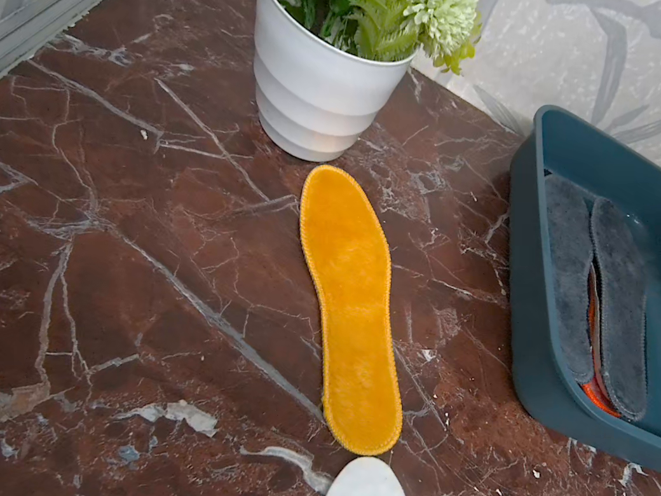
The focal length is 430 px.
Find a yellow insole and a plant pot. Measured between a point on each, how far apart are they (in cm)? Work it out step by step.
Yellow insole: pixel (346, 252), depth ≈ 35.7 cm
Plant pot: pixel (321, 90), depth ≈ 31.5 cm
Gap in the image plane ≈ 10.8 cm
Depth gap = 35.7 − 31.5 = 4.2 cm
Distance = √(gap in the image plane² + depth gap²) = √(10.8² + 4.2²) = 11.6 cm
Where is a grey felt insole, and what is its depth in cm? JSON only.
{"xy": [618, 255], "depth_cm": 45.0}
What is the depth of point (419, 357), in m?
0.35
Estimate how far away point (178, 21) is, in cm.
40.6
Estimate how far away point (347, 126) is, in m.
0.35
